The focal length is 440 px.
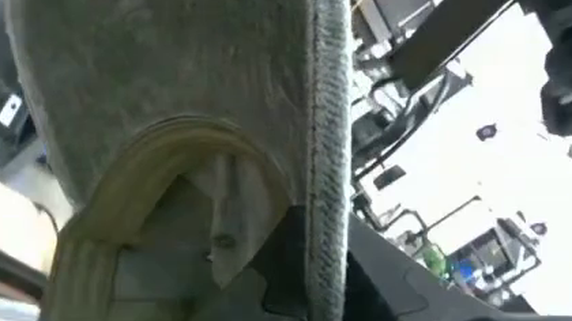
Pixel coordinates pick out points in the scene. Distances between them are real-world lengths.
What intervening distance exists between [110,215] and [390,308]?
0.112m

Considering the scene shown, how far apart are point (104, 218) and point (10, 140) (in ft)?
5.170

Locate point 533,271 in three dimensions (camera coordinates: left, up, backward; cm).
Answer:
(-242.3, -108.9, -432.8)

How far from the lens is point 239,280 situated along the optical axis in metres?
0.068

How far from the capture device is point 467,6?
373mm

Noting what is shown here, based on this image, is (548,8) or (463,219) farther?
(463,219)

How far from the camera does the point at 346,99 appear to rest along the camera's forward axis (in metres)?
0.075

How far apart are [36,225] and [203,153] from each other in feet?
1.654

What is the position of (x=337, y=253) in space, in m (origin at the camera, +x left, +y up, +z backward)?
(-0.008, -0.015, -0.072)

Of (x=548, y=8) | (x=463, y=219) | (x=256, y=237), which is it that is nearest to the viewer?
(x=256, y=237)

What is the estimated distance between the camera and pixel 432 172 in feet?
16.501

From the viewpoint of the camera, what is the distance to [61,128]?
0.164m

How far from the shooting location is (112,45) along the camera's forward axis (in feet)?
0.511

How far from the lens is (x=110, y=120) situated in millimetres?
163

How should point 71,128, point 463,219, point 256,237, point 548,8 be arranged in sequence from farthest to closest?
1. point 463,219
2. point 548,8
3. point 71,128
4. point 256,237

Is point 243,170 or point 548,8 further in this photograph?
point 548,8

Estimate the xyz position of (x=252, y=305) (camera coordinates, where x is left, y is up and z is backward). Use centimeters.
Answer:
(0.5, -2.0, -6.1)

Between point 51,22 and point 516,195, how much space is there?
5.207 metres

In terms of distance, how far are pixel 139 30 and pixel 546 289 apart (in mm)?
4984

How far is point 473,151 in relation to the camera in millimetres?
4994

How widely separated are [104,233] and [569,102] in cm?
20.7

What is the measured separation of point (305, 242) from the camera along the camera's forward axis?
0.080 metres
